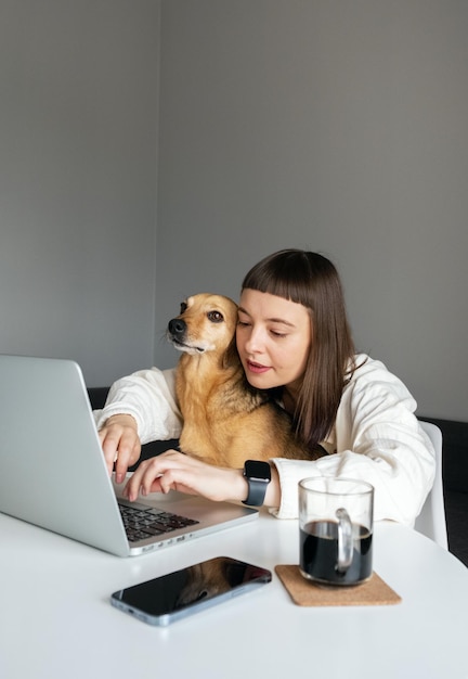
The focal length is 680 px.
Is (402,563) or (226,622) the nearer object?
(226,622)

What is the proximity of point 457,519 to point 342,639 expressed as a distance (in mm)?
1811

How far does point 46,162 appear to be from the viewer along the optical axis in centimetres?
333

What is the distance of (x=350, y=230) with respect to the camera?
2.94 m

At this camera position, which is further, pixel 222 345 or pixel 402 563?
pixel 222 345

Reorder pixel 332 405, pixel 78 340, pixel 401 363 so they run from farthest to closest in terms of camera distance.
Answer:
pixel 78 340 → pixel 401 363 → pixel 332 405

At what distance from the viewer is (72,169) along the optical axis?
11.3 feet

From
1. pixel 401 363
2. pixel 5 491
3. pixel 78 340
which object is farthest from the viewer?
pixel 78 340

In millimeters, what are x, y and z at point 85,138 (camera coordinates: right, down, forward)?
(-769, -1037, 3516)

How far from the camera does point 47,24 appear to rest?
3.29 m

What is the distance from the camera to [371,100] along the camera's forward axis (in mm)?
2867

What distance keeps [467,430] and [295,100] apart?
168cm

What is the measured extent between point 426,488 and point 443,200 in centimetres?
185

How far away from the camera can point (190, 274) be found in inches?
145

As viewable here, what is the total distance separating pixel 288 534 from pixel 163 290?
303cm

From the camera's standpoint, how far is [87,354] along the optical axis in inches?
142

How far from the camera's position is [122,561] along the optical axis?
80cm

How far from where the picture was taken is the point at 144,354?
395cm

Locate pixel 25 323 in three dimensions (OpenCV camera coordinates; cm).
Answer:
(-101, -8, 331)

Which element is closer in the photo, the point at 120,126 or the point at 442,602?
the point at 442,602

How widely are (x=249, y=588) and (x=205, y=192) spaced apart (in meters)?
3.08

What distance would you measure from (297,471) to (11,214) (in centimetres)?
263

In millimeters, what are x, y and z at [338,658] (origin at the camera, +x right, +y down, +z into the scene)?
(87, 266, 568)
